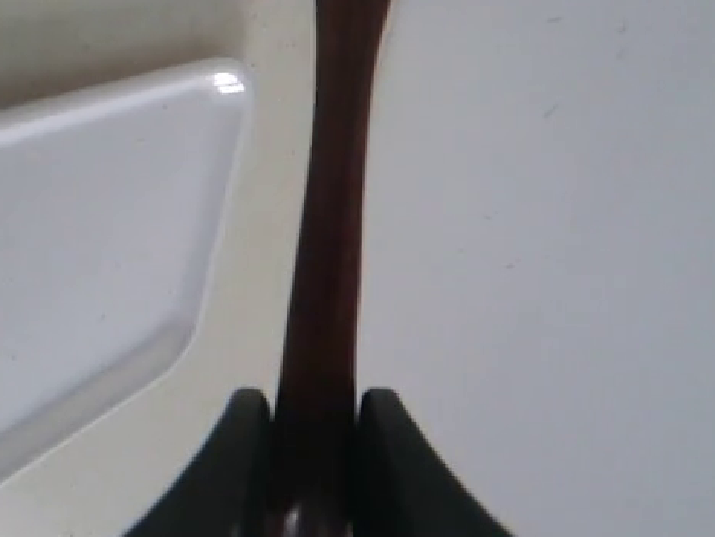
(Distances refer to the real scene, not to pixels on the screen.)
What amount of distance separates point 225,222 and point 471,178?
16.0cm

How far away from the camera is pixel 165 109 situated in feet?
1.007

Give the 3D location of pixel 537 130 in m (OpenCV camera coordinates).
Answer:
(0.099, -0.077, 0.423)

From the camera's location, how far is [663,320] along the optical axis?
1.394ft

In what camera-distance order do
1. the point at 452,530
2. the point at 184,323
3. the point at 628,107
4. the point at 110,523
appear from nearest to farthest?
1. the point at 452,530
2. the point at 628,107
3. the point at 184,323
4. the point at 110,523

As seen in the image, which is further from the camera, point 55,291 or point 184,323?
point 184,323

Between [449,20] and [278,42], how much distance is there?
0.121 metres

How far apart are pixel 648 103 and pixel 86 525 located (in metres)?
0.402

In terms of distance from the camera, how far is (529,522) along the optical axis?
55.6 cm

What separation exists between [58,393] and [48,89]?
0.542 ft

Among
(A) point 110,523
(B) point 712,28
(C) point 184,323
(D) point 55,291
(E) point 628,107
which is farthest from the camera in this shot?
(A) point 110,523

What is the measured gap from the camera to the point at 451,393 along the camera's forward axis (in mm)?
553

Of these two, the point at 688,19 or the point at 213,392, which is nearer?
the point at 688,19

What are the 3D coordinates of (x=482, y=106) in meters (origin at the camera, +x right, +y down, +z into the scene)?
(0.072, -0.094, 0.439)

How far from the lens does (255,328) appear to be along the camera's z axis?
519 mm

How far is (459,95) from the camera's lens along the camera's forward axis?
0.444m

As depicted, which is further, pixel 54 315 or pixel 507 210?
pixel 507 210

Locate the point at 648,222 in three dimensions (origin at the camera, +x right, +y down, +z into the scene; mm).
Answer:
(153, -24, 407)

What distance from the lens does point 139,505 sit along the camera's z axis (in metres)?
0.522

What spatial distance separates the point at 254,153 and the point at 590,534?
344 mm

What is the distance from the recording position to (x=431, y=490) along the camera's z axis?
0.088 m

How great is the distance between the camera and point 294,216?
1.542 feet

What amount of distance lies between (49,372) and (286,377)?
0.887 ft
